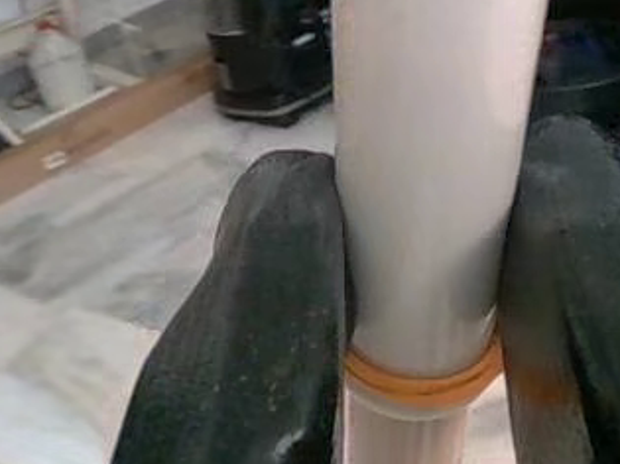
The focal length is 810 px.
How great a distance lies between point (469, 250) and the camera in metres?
0.087

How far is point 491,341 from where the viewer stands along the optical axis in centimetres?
10.1

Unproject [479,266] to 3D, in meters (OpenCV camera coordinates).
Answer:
(0.019, 0.004, 0.089)

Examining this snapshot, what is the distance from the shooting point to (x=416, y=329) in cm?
9.3

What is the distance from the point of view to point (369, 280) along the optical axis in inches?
3.54

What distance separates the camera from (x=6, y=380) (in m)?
1.266

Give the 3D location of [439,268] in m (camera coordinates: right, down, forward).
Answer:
(0.014, 0.004, 0.087)

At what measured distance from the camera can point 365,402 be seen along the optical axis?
10.1 cm

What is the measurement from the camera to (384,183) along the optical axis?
3.20 inches

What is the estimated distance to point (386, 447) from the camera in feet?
0.366

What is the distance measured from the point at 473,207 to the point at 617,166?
21 millimetres

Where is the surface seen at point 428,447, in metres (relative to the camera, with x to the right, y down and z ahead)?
(0.016, 0.029, 0.114)

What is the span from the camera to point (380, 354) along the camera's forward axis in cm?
9.6
